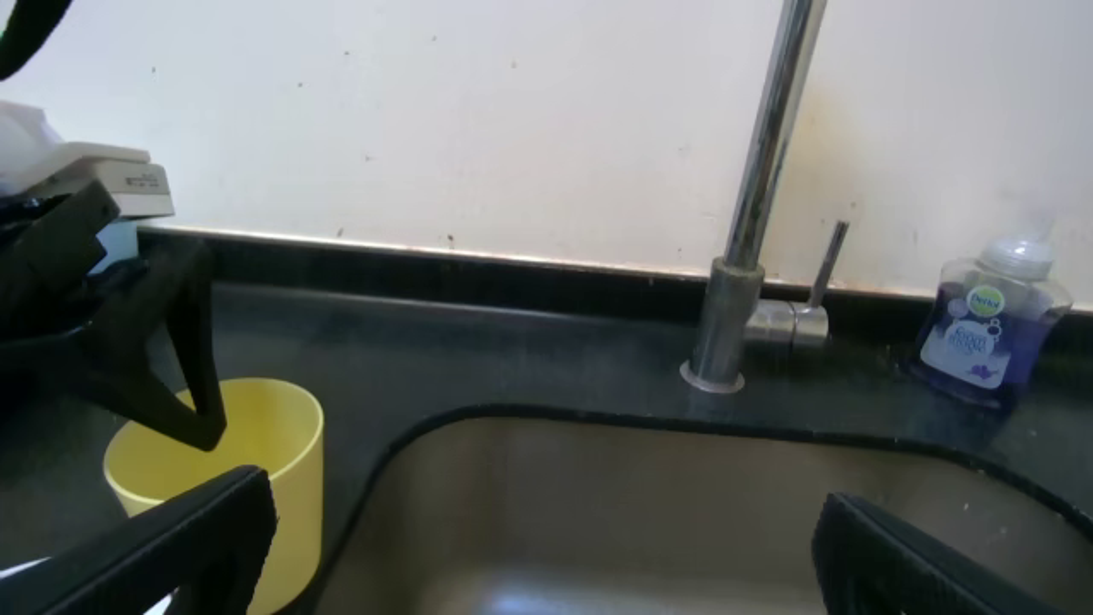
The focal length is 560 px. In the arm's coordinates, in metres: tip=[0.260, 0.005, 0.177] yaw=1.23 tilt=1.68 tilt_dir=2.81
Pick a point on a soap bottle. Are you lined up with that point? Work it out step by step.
Soap bottle: at (982, 333)
Spot straight below the gripper: below the picture
Offset right in the picture ≈ 0.290 m
Offset up in the picture ≈ 0.279 m
Picture right, in the arm's axes = (cos(yaw), sin(yaw)) = (cos(1.23), sin(1.23)) = (0.334, 0.942)
Picture up, in the arm's axes = (-sin(yaw), cos(yaw)) = (-0.942, 0.334)
Move = offset right · picture right + offset up · picture up = 0.290 · (0.334, 0.942) + 0.279 · (-0.942, 0.334) = (-0.166, 0.366) m
Goal = tip + move = (0.260, 0.005) + (-0.166, 0.366) = (0.094, 0.371) m
Length of the move = √((-0.166)² + 0.366²) = 0.402 m
Lined up (within 0.02 m)? 0.402 ≥ 0.02, so no
